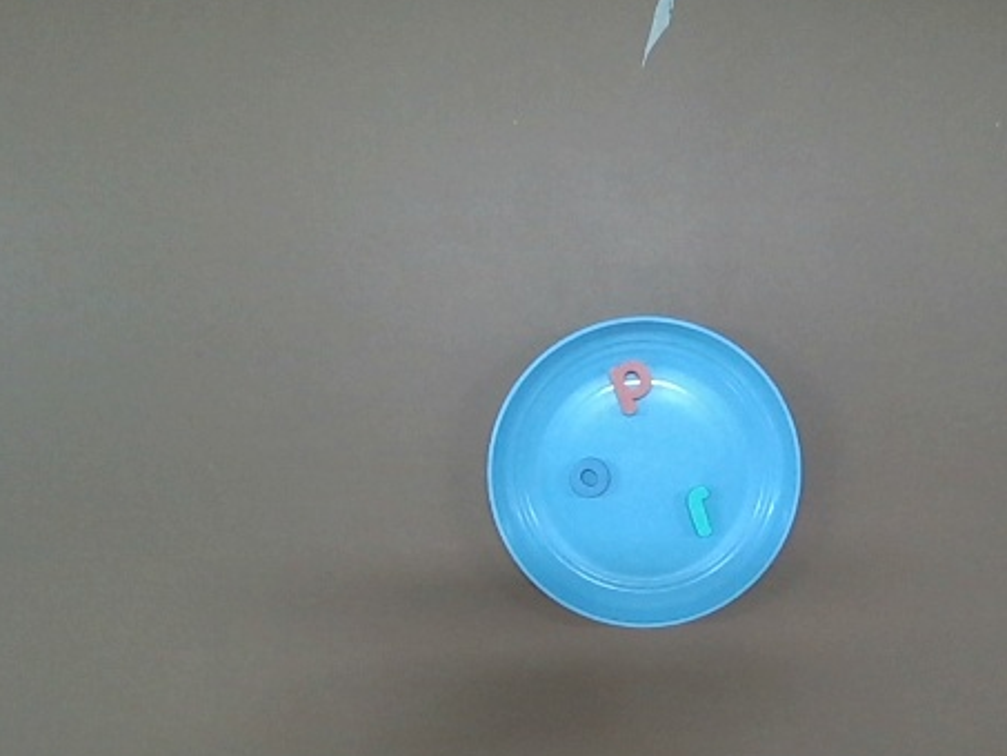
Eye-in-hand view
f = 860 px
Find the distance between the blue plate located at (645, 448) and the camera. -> 56.0cm.
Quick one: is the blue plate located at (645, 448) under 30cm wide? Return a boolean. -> True
